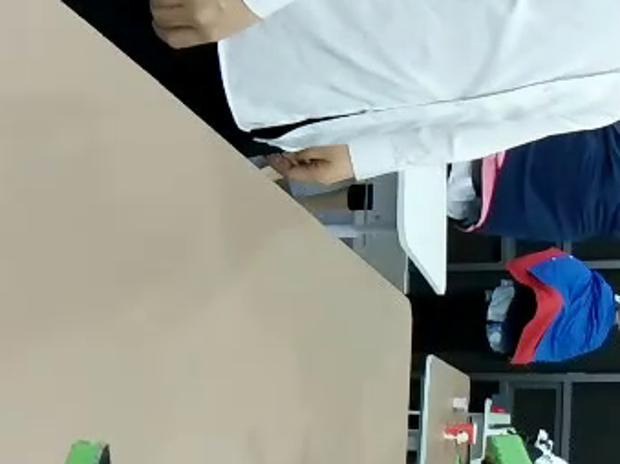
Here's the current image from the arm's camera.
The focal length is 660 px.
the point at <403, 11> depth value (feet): 2
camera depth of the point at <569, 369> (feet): 15
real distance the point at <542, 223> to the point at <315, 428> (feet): 6
